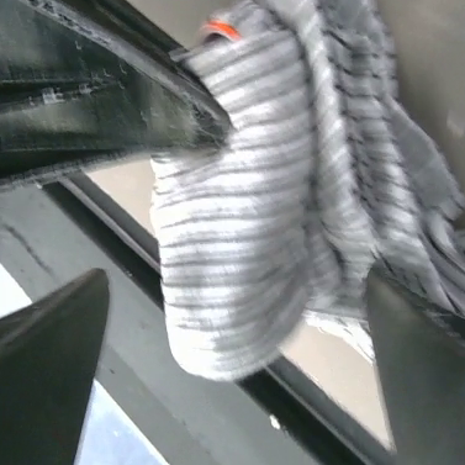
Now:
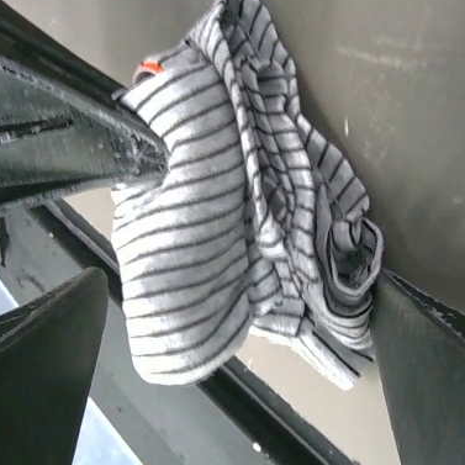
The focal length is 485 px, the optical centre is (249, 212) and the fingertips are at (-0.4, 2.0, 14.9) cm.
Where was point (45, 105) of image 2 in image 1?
[97, 62]
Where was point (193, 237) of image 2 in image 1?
[259, 230]
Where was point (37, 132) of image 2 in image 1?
[87, 94]
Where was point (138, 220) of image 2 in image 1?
[190, 200]
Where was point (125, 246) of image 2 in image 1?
[169, 226]
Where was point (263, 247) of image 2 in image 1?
[337, 240]
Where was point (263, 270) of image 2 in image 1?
[328, 262]
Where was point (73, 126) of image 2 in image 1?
[127, 89]
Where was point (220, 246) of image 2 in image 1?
[285, 239]
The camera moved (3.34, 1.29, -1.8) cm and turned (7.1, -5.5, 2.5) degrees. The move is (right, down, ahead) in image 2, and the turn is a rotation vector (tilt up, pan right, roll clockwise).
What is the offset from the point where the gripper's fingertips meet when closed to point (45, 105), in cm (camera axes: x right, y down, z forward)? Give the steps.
In image 1: (97, 62)
Lens distortion: small
Without the rotation = (97, 62) rotated by (-7.1, 5.5, -2.5) degrees = (146, 134)
Shift in x = 146 - 45 = 101 px
Pixels from centre = 146 - 249 = -103 px
Depth = (focal length * move right - pixels from centre * move ahead) / shift = (485 * 3.34 - (-103) * (-1.8)) / 101 = (1619.9 - 185.4) / 101 = 1434.5 / 101 = 14.2 cm
Right of the camera = (x - centre x) * depth / focal length = (45 - 249) * 14.2 / 485 = -6.0 cm
Down from the camera = (y - centre y) * depth / focal length = (105 - 212) * 14.2 / 485 = -3.1 cm
Offset = (right, down, depth) - fingertips = (-6.0, -3.1, 14.2) - (-0.4, 2.0, 14.9) = (-5.6, -5.1, -0.7) cm
Between the fingers? no
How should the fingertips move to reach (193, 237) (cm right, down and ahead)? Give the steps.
In image 1: (259, 230)
Lens distortion: small
Without the rotation = (259, 230) rotated by (-7.1, 5.5, -2.5) degrees = (308, 290)
Shift in x = 308 - 193 = 115 px
Pixels from centre = 308 - 249 = 59 px
Depth = (focal length * move right - pixels from centre * move ahead) / shift = (485 * 3.34 - 59 * (-1.8)) / 115 = (1619.9 - (-106.2)) / 115 = 1726.1 / 115 = 15.0 cm
Right of the camera = (x - centre x) * depth / focal length = (193 - 249) * 15.0 / 485 = -1.7 cm
Down from the camera = (y - centre y) * depth / focal length = (237 - 212) * 15.0 / 485 = 0.8 cm
Offset = (right, down, depth) - fingertips = (-1.7, 0.8, 15.0) - (-0.4, 2.0, 14.9) = (-1.3, -1.2, 0.1) cm
Between the fingers? maybe
